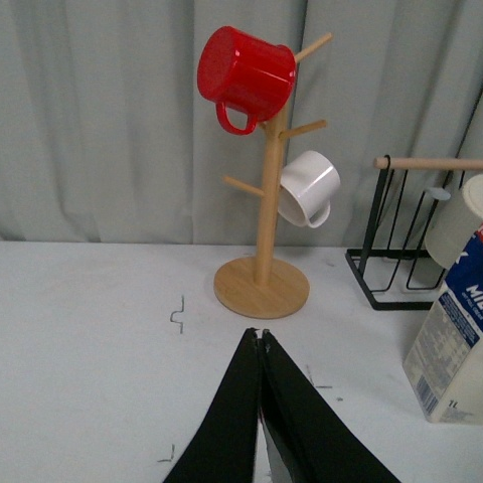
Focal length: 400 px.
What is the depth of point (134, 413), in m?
0.376
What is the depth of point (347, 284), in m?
0.556
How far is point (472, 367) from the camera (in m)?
0.325
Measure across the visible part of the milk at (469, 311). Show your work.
Real size ≈ 16.8 cm
Endpoints: (469, 239), (469, 424)
Apparent size = 424 − 239 = 185 px
